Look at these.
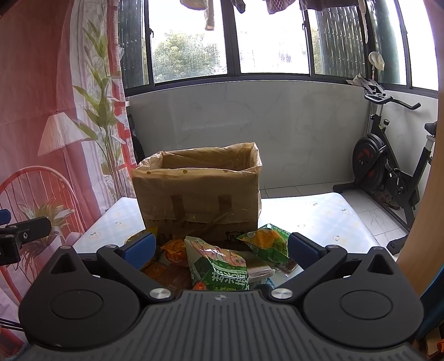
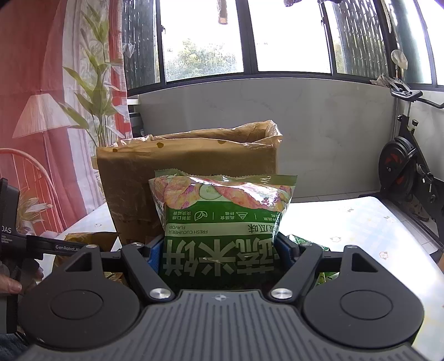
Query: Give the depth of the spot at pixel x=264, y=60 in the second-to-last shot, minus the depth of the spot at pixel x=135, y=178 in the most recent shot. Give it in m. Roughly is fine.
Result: 1.26 m
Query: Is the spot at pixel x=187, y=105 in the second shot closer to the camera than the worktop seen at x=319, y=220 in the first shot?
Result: no
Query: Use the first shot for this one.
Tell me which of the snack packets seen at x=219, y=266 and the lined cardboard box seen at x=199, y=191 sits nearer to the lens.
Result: the snack packets
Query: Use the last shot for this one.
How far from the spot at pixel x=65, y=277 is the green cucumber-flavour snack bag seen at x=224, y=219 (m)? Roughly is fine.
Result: 0.08 m
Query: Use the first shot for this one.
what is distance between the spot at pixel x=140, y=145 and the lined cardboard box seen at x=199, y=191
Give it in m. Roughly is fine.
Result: 1.31 m
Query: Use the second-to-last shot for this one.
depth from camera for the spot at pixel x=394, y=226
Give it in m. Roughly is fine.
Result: 1.13 m
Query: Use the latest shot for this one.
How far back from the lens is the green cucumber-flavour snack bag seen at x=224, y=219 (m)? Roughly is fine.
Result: 0.11 m
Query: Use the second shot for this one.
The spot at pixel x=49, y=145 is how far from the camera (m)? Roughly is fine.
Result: 0.46 m
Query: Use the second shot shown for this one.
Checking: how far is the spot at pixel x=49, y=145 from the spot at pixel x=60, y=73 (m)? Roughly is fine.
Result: 0.25 m
